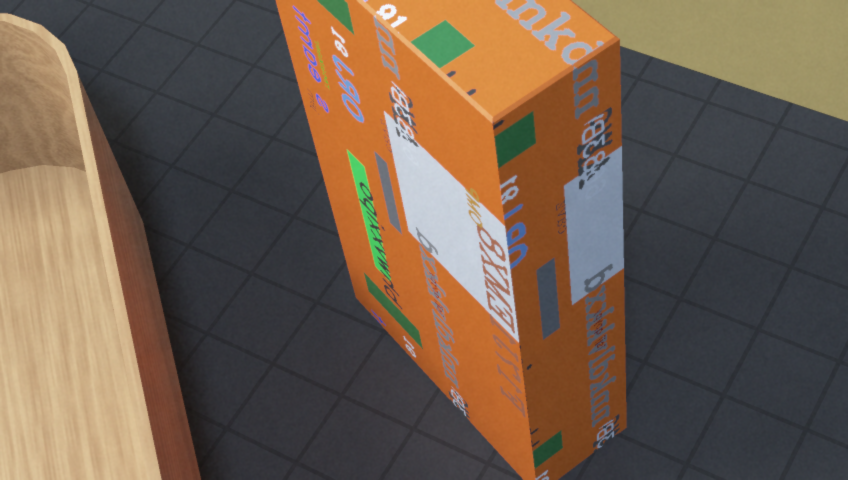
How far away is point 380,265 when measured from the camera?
0.456 metres

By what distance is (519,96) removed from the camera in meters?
0.321

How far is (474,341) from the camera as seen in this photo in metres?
0.419

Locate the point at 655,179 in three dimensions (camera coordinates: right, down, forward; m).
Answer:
(0.079, -0.021, 0.521)

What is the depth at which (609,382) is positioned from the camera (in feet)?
1.432

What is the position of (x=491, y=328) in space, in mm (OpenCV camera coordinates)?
(18, 23, 400)

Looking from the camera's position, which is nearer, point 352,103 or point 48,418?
point 352,103

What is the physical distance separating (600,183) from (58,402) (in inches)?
8.50

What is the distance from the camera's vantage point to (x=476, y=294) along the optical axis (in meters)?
0.394

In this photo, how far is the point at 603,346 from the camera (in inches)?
16.50

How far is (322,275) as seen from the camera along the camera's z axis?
51.3 centimetres

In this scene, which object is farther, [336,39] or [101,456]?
[101,456]

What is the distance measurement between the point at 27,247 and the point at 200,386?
0.290ft

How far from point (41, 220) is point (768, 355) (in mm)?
254

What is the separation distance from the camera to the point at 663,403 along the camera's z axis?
1.540 ft

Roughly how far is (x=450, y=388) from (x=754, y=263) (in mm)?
110

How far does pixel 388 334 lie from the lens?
496 millimetres

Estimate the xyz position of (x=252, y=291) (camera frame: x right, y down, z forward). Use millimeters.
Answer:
(-58, 17, 512)

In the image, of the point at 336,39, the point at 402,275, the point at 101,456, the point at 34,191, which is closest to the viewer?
the point at 336,39

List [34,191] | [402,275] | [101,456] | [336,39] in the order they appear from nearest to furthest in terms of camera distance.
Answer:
[336,39]
[402,275]
[101,456]
[34,191]

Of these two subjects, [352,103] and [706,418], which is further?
[706,418]

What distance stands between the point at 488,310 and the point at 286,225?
151 mm

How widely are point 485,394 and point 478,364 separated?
0.015m
